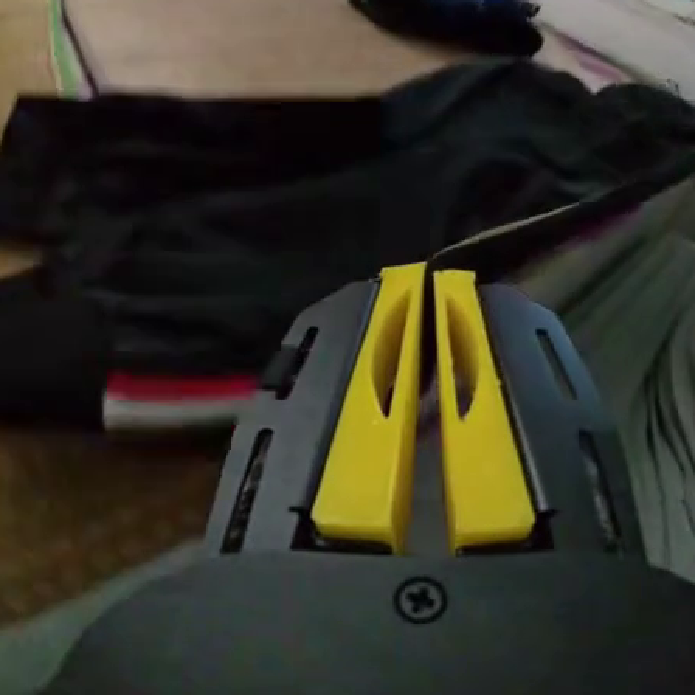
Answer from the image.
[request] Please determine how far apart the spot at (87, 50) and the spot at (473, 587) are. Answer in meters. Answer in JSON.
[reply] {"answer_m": 0.695}
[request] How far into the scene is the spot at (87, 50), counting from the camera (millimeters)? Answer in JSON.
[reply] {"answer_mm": 458}
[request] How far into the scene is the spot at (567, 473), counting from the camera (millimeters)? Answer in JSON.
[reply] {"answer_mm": 67}
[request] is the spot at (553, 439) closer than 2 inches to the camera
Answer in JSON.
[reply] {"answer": false}
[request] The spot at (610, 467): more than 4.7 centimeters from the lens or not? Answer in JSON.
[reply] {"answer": true}
